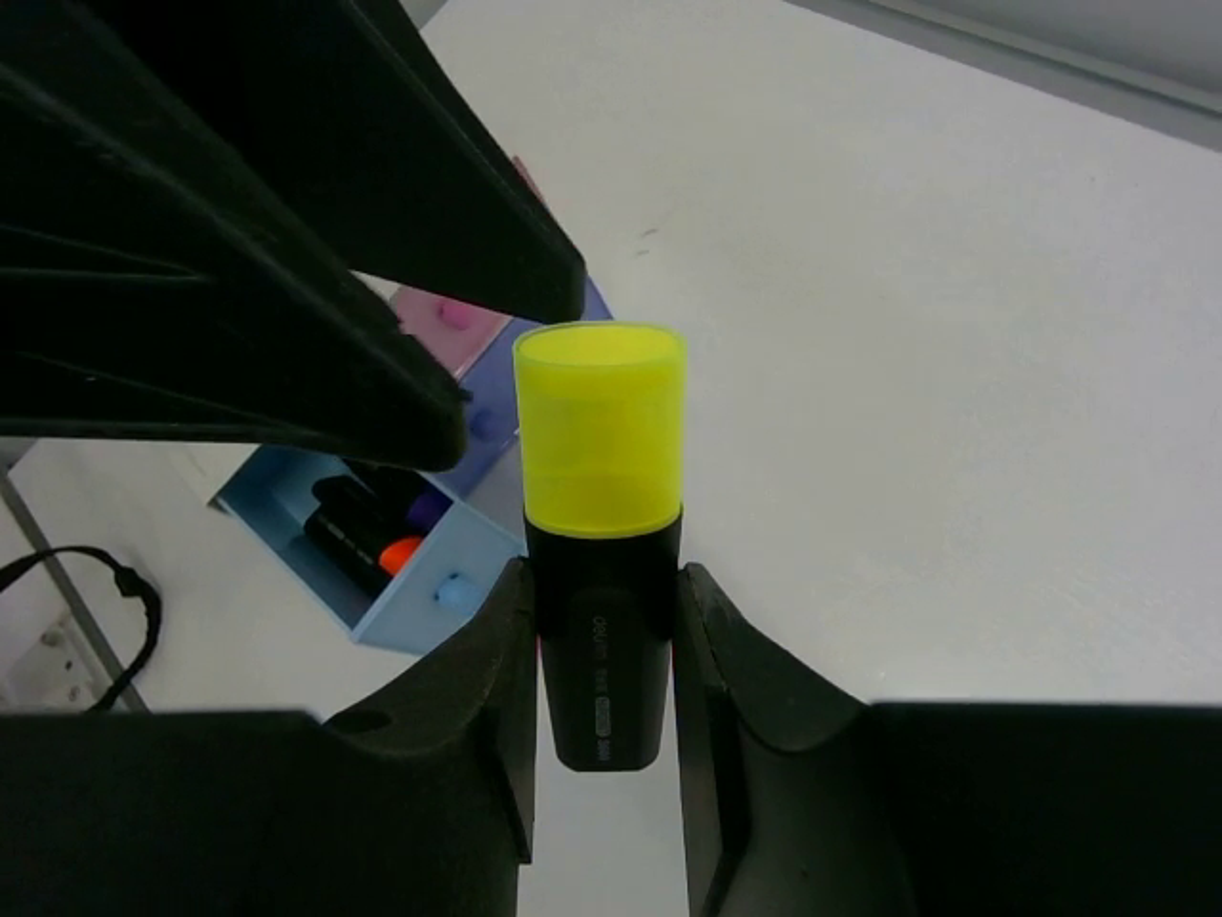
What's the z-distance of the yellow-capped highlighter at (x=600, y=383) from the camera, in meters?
About 0.109 m.

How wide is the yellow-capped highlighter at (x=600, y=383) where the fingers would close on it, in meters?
Looks like 0.025 m.

